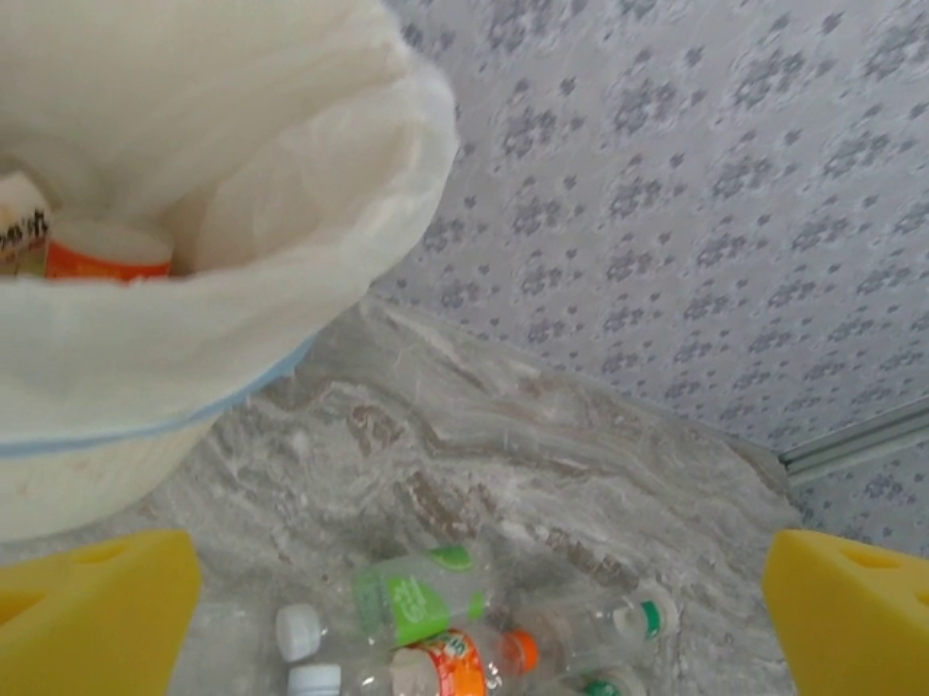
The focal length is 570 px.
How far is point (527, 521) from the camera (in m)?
0.548
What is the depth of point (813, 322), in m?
0.635
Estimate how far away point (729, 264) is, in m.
0.560
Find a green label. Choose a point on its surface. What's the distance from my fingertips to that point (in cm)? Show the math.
Where the fingertips would meet: pixel (479, 562), depth ≈ 9.3 cm
Green label: pixel (450, 557), depth ≈ 42.2 cm
Ahead = object depth − fingertip depth = 42.2 − 9.3 = 32.9 cm
Right of the fingertips ≈ -1.7 cm
Down from the fingertips ≈ 12.0 cm
Straight-line distance = √(ahead² + right² + down²) = √(32.9² + (-1.7)² + 12.0²) = 35.1 cm
